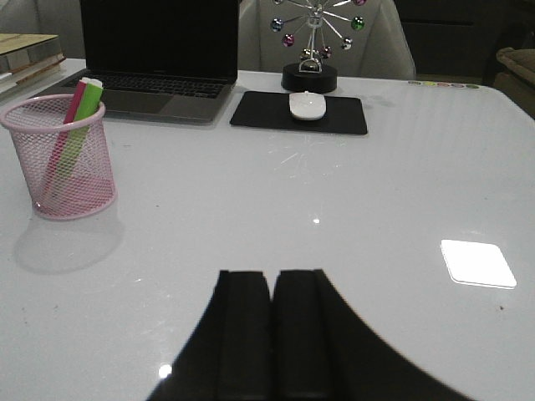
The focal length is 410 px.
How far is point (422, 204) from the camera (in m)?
0.453
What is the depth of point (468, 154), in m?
0.564
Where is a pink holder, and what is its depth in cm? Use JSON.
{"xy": [63, 158], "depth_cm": 37.9}
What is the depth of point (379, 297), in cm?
33.3
